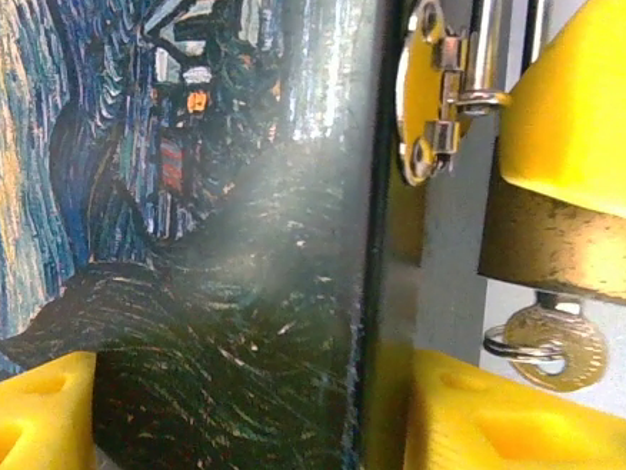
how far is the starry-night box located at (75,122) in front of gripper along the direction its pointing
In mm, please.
12
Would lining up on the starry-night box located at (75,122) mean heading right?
nope
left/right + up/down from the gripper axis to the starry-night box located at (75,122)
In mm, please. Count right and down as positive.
-28, -42
